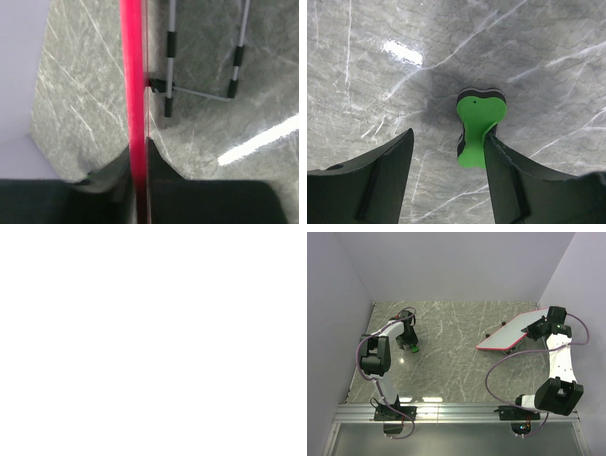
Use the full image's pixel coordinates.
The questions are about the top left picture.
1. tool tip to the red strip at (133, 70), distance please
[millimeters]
Around 88 millimeters, I'd say.
